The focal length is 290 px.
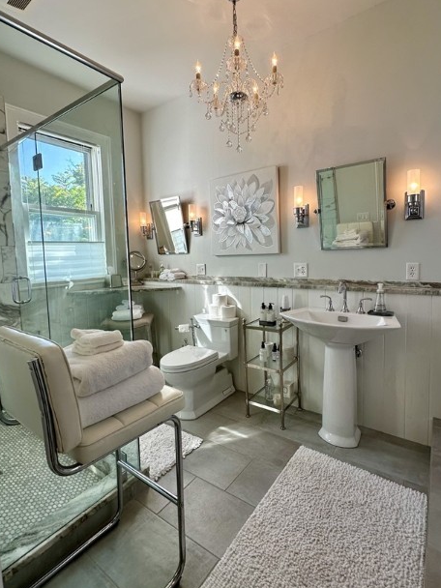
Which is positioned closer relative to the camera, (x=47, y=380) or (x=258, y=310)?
(x=47, y=380)

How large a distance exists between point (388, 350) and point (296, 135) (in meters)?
1.66

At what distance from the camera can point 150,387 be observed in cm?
109

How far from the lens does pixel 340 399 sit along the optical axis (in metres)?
1.87

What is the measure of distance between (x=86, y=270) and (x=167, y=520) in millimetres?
1509

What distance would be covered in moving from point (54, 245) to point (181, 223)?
1145 millimetres

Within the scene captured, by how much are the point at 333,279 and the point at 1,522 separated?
217 centimetres

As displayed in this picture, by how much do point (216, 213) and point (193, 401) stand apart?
5.22 ft

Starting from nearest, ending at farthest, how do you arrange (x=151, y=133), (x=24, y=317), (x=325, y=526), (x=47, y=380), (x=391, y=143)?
(x=47, y=380), (x=325, y=526), (x=391, y=143), (x=24, y=317), (x=151, y=133)

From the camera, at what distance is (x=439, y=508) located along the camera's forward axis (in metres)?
1.28

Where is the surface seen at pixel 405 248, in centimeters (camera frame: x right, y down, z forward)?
(117, -29, 171)

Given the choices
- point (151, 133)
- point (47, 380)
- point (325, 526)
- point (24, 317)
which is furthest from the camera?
point (151, 133)

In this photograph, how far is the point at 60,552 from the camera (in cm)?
131

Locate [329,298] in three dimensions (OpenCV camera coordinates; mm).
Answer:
(786, 22, 2008)

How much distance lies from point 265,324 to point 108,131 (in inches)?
64.2

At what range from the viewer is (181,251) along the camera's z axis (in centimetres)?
287

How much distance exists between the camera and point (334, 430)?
1.92 m

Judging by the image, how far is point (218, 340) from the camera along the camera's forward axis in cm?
253

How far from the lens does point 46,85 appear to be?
6.35 ft

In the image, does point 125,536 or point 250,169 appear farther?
point 250,169

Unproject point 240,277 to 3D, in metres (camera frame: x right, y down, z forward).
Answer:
(0.18, -0.16, 2.50)

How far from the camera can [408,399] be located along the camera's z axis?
181cm
